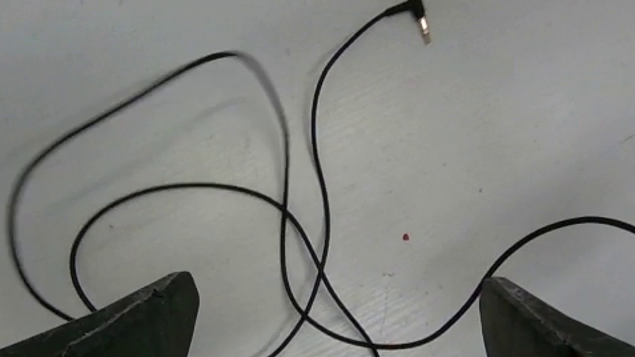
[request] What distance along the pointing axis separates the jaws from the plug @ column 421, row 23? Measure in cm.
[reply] Roughly 21.2 centimeters.
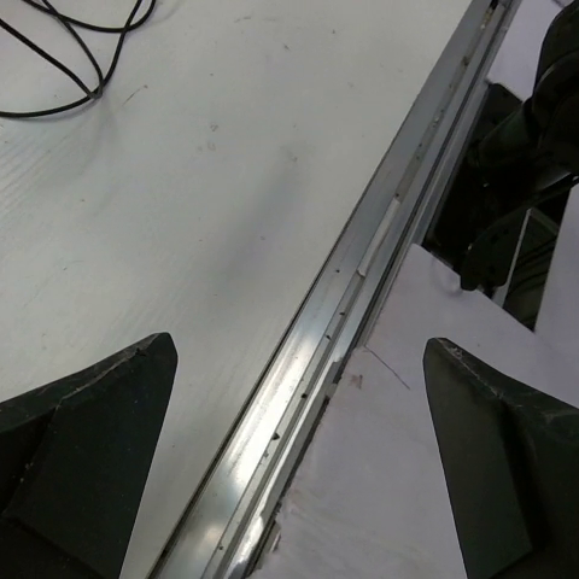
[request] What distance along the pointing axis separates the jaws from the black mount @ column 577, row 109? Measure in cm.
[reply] Roughly 17.4 centimeters.
